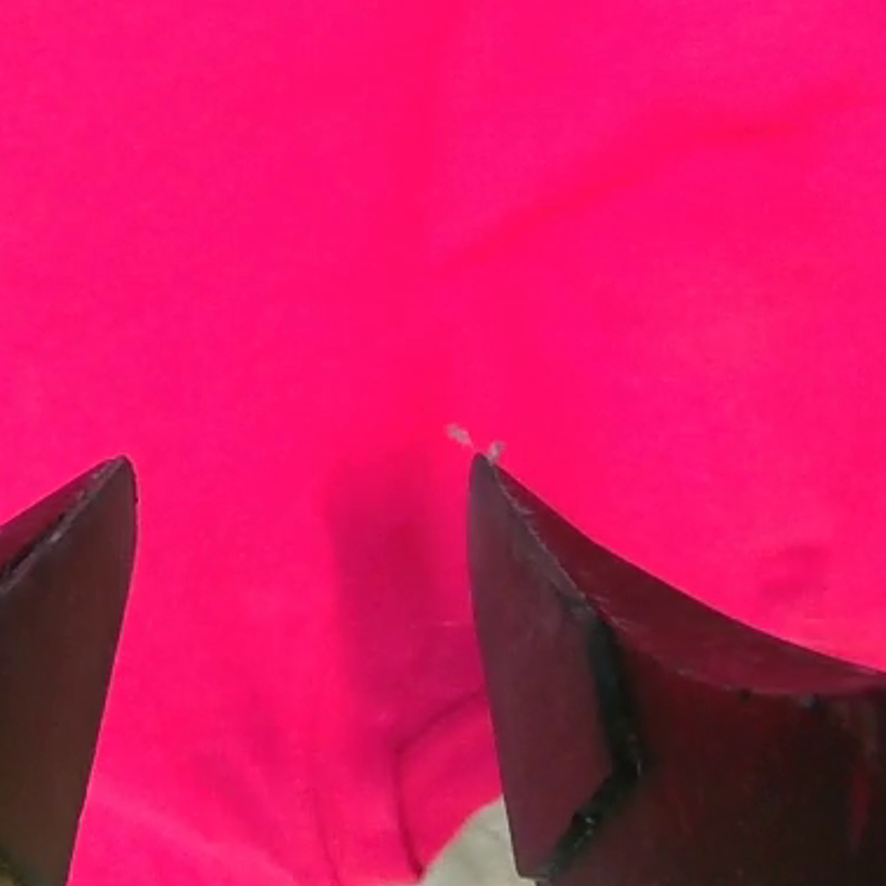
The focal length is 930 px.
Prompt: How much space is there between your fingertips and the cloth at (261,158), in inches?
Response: 3.1 in.

